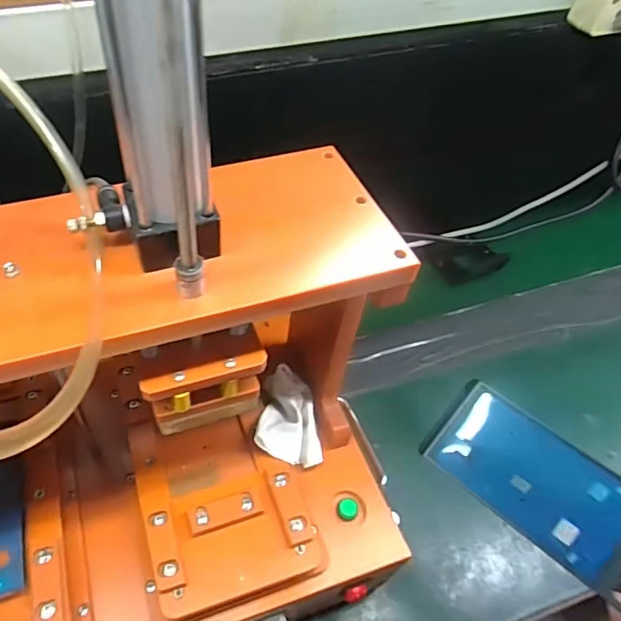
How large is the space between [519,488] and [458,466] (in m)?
0.044

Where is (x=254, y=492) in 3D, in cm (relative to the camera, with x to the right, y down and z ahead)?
(-4.6, 13.8, 39.4)

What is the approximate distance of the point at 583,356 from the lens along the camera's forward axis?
0.724m

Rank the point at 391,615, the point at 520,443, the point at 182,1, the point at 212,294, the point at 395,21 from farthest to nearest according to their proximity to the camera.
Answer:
the point at 391,615 → the point at 520,443 → the point at 395,21 → the point at 212,294 → the point at 182,1

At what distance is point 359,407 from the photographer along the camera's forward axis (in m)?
0.651

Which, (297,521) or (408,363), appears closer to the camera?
(297,521)

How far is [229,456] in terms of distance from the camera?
422mm

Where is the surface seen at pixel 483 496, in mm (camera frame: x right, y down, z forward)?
(127, 141, 419)

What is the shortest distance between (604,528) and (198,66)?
397 millimetres

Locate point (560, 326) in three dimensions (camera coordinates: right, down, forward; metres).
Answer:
(0.333, 0.020, 0.761)

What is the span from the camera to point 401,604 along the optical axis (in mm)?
509

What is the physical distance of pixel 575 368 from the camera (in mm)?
710

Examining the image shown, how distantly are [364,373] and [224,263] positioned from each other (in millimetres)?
430

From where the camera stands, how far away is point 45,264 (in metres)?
0.265

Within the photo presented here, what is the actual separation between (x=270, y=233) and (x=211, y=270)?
0.046 meters

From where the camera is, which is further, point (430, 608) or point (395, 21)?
point (430, 608)

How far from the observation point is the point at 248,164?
13.33 inches

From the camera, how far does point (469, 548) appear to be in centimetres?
55.4

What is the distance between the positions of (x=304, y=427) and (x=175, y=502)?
0.122 m

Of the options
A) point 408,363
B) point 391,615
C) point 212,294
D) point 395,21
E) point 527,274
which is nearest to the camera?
point 212,294

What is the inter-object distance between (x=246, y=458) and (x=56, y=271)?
227 millimetres

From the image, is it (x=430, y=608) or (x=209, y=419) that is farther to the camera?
(x=430, y=608)

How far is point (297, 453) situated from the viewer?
435 mm
